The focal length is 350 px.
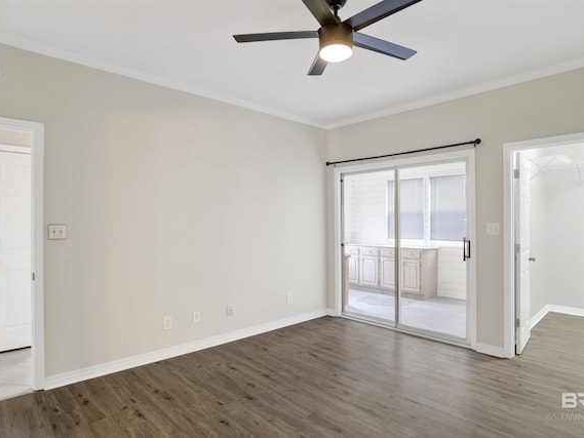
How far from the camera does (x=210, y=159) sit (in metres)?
3.98

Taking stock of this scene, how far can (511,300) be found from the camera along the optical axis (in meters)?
3.47

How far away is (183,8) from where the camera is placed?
7.86 ft

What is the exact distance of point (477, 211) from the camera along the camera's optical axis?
3.72 metres

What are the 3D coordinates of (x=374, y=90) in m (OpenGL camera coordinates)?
(0.92, 1.43, -3.87)

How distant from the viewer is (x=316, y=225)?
16.8 ft

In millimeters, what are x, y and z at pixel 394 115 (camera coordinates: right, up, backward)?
(1315, 1325, -4425)

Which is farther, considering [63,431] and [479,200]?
[479,200]

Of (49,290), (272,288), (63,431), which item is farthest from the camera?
(272,288)

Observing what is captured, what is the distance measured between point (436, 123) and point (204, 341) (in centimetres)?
363

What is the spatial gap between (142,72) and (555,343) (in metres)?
5.27

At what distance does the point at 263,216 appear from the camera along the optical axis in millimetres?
4473

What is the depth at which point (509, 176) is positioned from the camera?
348 centimetres

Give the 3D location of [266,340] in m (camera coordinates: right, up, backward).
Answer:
(-0.30, -1.44, -4.15)

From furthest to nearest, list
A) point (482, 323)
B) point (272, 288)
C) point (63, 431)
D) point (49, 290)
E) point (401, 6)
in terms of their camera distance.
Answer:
point (272, 288) > point (482, 323) > point (49, 290) > point (63, 431) > point (401, 6)

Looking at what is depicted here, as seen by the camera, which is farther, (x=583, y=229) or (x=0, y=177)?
(x=583, y=229)

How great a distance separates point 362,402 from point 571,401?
1598 mm

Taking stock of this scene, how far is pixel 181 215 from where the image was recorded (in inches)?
147

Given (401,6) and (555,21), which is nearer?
(401,6)

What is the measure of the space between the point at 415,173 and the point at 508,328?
6.52 feet

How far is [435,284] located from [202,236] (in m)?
2.89

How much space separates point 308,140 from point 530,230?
309 cm

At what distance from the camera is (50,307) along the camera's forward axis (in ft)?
9.79
